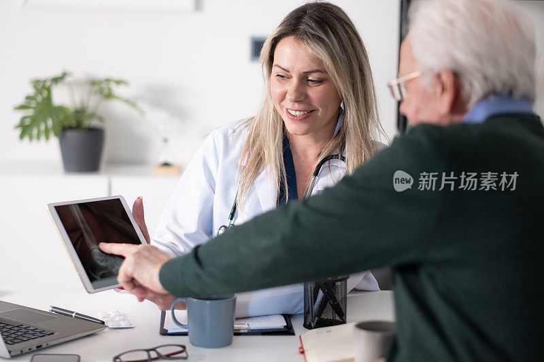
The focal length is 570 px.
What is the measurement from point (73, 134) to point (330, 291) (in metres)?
2.18

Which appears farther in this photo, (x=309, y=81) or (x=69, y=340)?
(x=309, y=81)

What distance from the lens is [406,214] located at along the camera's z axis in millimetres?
806

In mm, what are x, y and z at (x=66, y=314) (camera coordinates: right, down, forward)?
(-533, 345, 1480)

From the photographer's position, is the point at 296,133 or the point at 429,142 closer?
the point at 429,142

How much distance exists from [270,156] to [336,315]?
26.0 inches

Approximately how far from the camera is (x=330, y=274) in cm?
88

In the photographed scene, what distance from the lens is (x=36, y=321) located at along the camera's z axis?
55.1 inches

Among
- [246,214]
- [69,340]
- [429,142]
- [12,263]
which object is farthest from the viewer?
[12,263]

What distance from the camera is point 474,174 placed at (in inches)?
31.5

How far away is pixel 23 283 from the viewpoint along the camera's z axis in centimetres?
313

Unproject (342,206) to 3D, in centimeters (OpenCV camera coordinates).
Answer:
(10, 4, 84)

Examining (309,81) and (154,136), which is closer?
(309,81)

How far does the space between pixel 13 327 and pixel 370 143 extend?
48.3 inches

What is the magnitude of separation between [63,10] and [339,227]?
3.09m

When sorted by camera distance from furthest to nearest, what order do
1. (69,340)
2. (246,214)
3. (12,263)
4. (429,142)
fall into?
(12,263) > (246,214) > (69,340) > (429,142)

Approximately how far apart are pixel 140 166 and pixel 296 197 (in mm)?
1769

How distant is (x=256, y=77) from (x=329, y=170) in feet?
5.40

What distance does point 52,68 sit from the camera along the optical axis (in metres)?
3.46

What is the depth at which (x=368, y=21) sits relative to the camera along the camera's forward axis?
11.0ft

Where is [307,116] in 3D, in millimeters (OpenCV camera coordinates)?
(115, -213, 1884)

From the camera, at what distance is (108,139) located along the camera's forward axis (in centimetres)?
350

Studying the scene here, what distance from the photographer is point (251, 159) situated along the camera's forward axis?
194 cm
